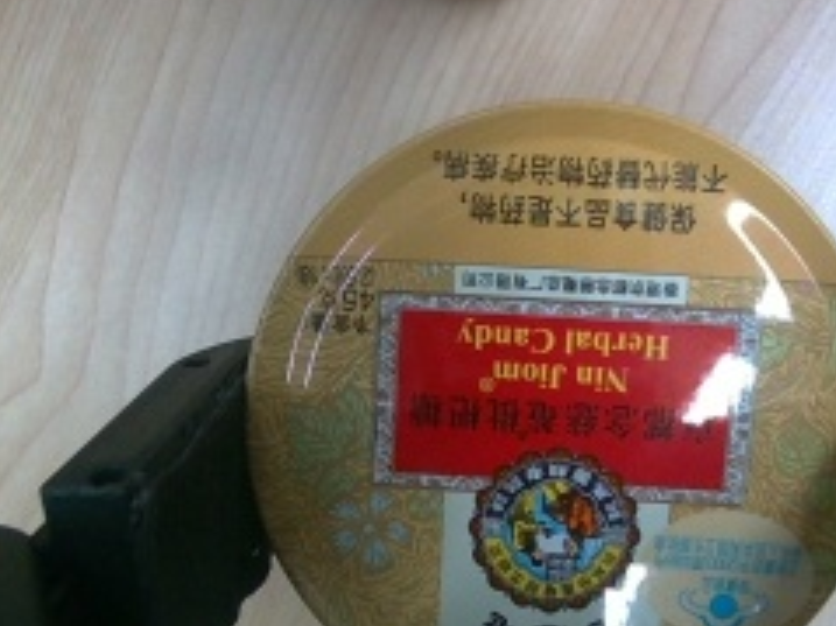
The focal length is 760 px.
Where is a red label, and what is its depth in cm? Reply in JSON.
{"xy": [519, 382], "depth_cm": 8.1}
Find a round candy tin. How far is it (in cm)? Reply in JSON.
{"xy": [568, 379], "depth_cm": 8.0}
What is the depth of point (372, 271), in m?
0.081
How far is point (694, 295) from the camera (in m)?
0.079
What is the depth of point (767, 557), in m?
0.083
